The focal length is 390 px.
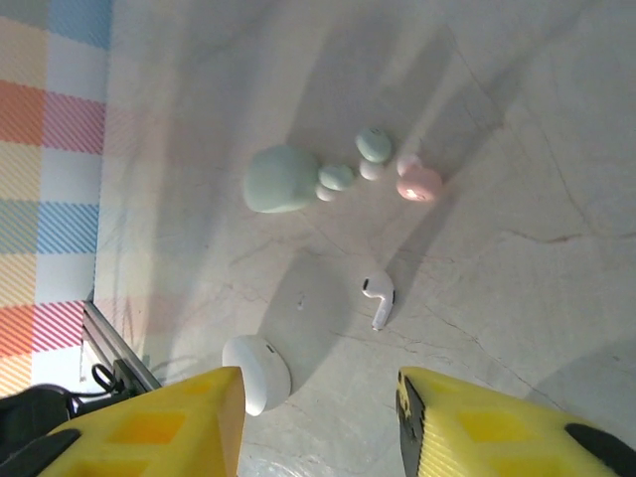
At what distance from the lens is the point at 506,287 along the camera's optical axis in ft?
0.541

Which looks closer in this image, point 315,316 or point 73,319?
point 315,316

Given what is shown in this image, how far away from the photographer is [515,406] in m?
0.069

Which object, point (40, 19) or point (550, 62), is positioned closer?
point (550, 62)

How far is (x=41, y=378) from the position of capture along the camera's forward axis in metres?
0.676

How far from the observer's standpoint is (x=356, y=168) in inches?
8.96

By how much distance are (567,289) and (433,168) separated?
79mm

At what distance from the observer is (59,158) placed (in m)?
0.634

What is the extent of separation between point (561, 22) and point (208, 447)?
18.6 cm

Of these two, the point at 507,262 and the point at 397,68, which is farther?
the point at 397,68

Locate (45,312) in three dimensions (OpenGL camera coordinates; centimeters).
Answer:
(-45.9, -12.4, -66.2)

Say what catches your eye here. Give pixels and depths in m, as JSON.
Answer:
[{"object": "white stemmed earbud", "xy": [384, 291], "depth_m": 0.205}, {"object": "worktop", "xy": [538, 129], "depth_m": 0.156}, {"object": "loose pink earbud", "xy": [419, 183], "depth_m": 0.182}]

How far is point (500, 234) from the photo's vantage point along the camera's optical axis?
16.7 centimetres

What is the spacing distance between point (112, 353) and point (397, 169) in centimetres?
53.7

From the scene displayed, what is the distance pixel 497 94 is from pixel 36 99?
68.6cm

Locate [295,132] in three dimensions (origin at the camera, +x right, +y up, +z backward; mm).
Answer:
(-12, 74, -269)

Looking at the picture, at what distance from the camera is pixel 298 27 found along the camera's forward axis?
267 millimetres

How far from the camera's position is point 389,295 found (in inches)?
8.01
